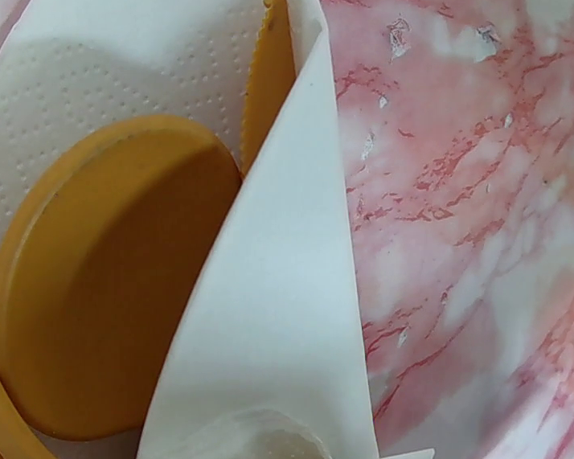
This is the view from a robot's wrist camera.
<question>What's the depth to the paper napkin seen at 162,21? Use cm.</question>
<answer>Depth: 7 centimeters.</answer>
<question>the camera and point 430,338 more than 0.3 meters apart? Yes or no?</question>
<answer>No</answer>
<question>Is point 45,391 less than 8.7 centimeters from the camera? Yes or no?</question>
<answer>Yes</answer>
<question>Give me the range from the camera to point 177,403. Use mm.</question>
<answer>I'd say 67 millimeters.</answer>
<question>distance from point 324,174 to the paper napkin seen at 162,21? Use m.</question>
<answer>I get 0.03 meters.</answer>
